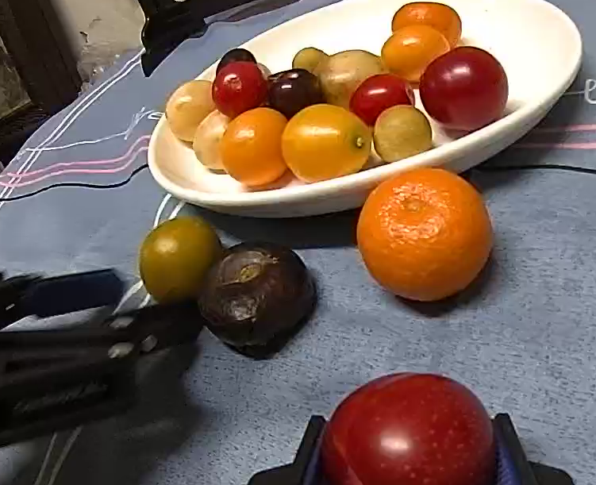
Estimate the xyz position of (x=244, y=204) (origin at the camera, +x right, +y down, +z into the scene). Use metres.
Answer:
(-0.022, -0.015, 0.197)

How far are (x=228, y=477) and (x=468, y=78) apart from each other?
184 mm

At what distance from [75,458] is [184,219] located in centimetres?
11.3

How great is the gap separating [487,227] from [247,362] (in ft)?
0.327

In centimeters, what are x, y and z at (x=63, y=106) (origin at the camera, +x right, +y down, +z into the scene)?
(-82.1, -47.3, 149.6)

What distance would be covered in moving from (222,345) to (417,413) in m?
0.116

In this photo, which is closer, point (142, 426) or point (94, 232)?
point (142, 426)

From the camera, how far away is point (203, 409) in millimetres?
172

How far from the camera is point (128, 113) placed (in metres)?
0.462

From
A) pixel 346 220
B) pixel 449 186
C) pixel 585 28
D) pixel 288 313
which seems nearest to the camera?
pixel 449 186

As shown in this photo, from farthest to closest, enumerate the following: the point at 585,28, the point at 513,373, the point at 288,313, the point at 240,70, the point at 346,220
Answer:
the point at 585,28, the point at 240,70, the point at 346,220, the point at 288,313, the point at 513,373

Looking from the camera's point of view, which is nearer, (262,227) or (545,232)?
(545,232)

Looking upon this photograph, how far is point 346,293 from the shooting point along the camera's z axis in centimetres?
18.5

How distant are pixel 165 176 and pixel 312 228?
8.4 cm

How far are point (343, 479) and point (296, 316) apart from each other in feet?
0.288

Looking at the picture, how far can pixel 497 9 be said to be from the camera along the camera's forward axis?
0.284 metres

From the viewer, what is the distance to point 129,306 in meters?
0.236

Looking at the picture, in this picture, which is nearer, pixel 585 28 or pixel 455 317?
pixel 455 317

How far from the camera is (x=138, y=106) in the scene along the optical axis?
46.1 centimetres

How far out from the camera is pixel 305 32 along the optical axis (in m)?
0.363

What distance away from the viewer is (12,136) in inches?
65.67

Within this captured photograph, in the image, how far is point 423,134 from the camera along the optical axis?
0.207m

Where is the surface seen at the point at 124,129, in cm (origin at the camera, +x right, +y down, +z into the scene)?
(-16.4, -10.6, 43.0)
